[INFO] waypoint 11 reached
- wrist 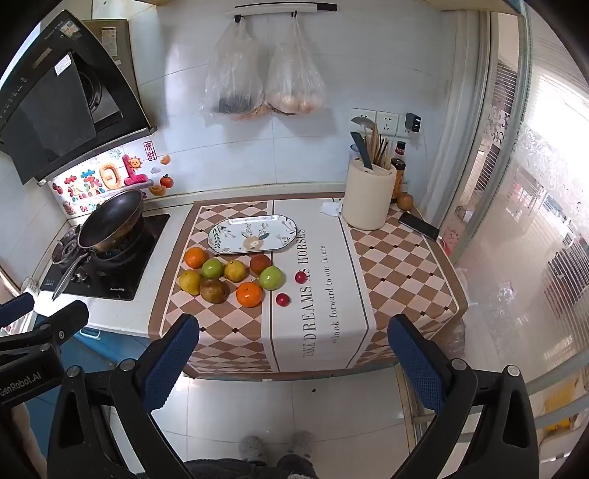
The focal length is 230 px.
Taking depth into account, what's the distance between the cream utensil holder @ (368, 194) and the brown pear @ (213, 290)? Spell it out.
forty-nine centimetres
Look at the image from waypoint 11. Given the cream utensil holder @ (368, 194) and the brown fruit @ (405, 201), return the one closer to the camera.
the cream utensil holder
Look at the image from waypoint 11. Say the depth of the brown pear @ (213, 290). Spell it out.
fifty-one centimetres
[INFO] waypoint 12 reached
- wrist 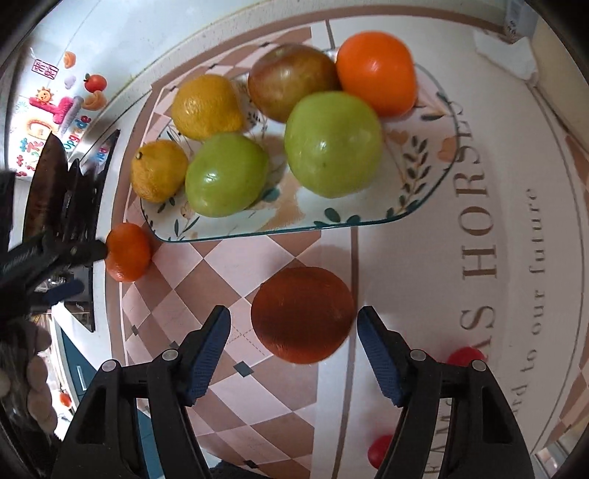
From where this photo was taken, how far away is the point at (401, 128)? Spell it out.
thirteen centimetres
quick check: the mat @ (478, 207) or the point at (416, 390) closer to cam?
the point at (416, 390)
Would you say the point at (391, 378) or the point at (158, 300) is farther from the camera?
the point at (158, 300)
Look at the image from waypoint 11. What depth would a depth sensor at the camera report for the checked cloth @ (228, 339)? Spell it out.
forty-eight centimetres
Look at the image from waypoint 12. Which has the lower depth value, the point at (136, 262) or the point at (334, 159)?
the point at (334, 159)
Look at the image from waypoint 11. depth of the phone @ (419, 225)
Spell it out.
seventy-one centimetres
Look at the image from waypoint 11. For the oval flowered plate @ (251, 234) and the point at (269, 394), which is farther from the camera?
the point at (269, 394)
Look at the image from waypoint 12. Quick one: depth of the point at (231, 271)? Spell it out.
seventeen centimetres
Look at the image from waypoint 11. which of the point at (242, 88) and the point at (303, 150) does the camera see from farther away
the point at (303, 150)
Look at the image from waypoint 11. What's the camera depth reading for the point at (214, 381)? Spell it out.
one hundred five centimetres
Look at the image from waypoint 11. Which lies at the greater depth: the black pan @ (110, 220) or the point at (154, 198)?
the point at (154, 198)
